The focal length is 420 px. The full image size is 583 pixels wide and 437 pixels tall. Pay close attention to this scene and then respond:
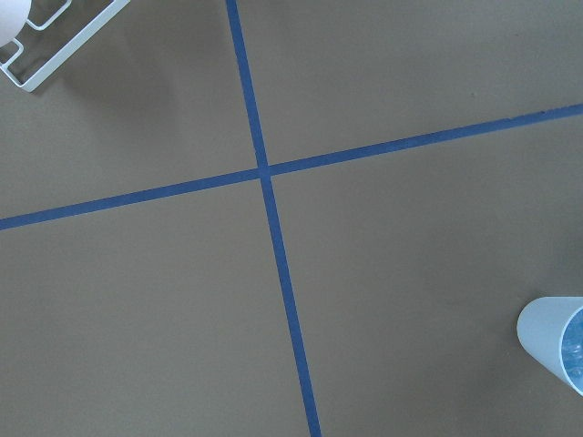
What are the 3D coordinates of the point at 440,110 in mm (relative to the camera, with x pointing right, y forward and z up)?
(138, 394, 103)

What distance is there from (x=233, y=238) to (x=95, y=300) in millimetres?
141

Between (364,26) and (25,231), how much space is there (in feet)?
1.225

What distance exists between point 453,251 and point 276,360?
0.190 m

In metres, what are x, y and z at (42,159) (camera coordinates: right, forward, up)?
(-0.236, 0.400, 0.058)

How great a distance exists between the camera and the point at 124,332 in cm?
39.3

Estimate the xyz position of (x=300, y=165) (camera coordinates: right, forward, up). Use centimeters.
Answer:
(0.8, 39.6, 5.2)

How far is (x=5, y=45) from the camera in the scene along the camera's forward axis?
0.399m

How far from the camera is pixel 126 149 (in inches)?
15.68

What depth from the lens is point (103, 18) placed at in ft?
1.302

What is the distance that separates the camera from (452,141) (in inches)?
15.48

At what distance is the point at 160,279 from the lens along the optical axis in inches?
15.50

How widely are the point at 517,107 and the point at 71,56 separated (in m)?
0.423

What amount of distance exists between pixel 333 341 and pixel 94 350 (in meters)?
0.222

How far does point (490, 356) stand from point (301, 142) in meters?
0.261

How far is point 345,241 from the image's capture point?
39.2 cm

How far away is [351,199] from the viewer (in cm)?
39.3

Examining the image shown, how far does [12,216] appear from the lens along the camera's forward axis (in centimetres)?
39.8
